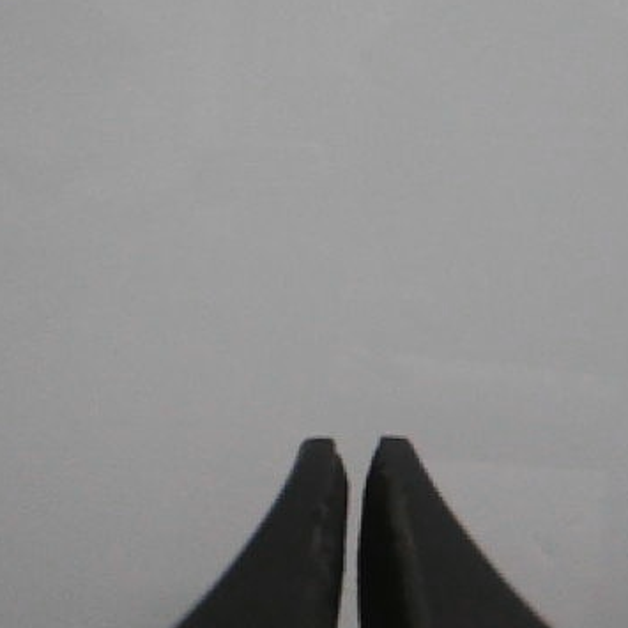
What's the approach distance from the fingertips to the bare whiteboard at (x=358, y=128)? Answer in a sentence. Moving straight along its axis, the tool tip reaches the level of the bare whiteboard at (x=358, y=128) after 0.150 m.
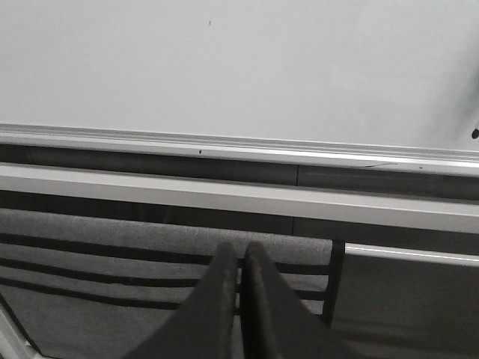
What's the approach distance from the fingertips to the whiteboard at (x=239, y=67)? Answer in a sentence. Moving straight along its axis, the tool tip reaches the level of the whiteboard at (x=239, y=67) after 0.150 m.
